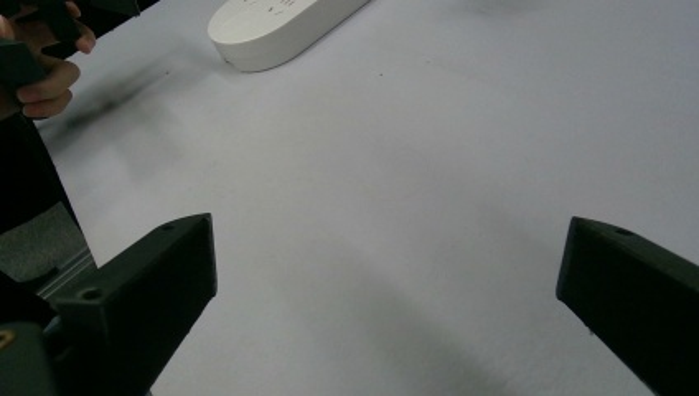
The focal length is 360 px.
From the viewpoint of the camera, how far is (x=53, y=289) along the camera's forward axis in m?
1.06

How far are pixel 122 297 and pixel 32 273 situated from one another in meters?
1.45

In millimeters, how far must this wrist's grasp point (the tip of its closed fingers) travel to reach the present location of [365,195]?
94

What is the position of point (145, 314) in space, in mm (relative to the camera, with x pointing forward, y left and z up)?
(66, 38, -22)

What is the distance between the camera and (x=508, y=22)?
257 millimetres

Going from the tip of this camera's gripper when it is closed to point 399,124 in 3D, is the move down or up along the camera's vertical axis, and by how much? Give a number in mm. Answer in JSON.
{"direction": "up", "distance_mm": 53}

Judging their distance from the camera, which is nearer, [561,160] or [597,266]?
[597,266]

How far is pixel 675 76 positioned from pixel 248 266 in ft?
0.83

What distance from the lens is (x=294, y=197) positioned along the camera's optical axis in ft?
0.72

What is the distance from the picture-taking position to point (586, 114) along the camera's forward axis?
19.4 cm

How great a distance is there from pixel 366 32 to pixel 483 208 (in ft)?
0.65

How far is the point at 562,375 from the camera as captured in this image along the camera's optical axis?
0.434 feet

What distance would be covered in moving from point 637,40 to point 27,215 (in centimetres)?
150.4

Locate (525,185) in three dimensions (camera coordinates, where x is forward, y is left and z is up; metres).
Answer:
(0.181, -0.089, 0.006)

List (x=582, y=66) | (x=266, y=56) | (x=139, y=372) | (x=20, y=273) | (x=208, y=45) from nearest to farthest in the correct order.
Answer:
1. (x=139, y=372)
2. (x=582, y=66)
3. (x=266, y=56)
4. (x=208, y=45)
5. (x=20, y=273)

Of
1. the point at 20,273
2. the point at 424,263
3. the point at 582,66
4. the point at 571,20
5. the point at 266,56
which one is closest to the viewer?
the point at 424,263

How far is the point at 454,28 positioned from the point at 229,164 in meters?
0.20

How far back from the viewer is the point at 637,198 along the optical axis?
161mm

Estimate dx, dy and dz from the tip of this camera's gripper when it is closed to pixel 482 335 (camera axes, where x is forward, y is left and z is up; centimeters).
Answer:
(3.5, -4.6, -5.1)

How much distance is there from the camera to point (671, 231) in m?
0.15

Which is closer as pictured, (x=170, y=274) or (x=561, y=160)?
(x=170, y=274)

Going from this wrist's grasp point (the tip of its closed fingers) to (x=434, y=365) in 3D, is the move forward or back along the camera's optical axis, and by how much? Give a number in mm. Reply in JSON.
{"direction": "forward", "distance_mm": 34}

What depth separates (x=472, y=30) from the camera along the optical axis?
0.26 metres

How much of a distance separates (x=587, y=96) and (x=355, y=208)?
0.15 meters

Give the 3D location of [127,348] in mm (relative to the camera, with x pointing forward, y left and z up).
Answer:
(62, 38, -26)

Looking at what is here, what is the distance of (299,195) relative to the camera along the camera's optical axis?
22.0 centimetres

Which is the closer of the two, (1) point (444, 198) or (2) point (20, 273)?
(1) point (444, 198)
